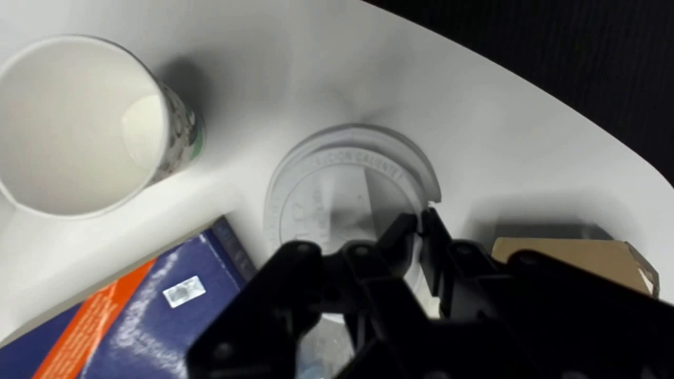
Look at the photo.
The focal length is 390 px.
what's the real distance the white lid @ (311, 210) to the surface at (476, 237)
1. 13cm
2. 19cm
2.
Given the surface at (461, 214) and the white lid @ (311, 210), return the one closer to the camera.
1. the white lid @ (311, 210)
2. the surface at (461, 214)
1.
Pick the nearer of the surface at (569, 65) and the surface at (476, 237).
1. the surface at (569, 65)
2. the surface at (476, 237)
2.
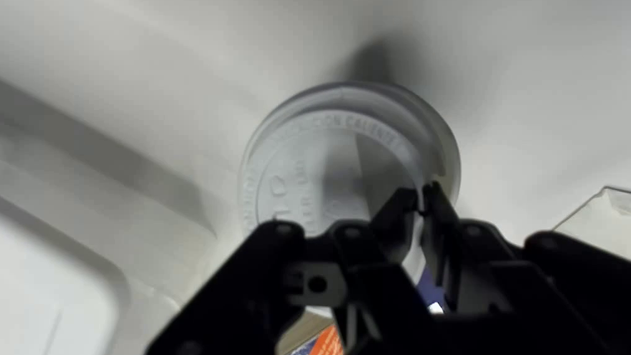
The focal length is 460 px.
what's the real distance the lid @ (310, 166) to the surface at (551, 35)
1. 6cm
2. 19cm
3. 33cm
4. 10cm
2.
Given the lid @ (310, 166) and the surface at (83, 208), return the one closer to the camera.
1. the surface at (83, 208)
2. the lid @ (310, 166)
2.
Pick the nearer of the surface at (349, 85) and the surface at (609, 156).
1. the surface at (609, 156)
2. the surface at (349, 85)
2.
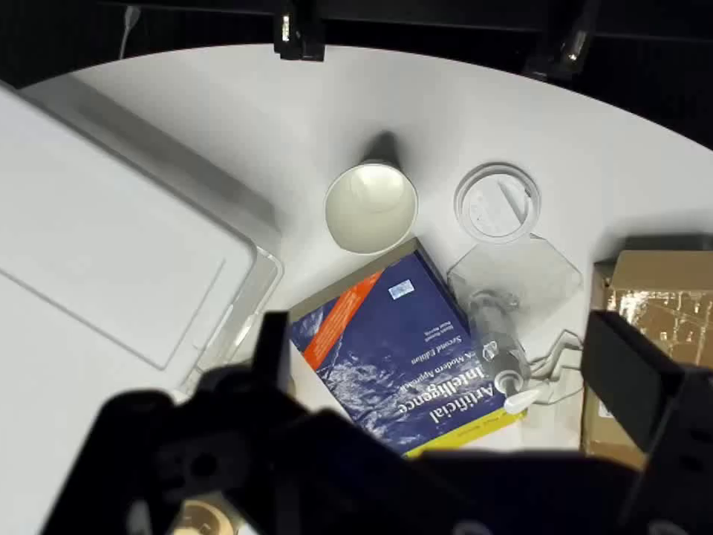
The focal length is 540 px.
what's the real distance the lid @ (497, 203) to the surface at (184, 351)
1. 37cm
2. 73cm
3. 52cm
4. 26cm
1.
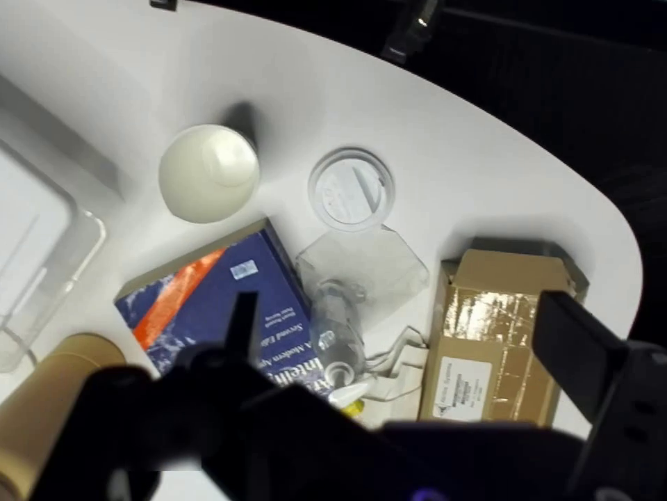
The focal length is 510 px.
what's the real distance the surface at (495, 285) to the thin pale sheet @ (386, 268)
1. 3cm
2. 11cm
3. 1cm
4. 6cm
2.
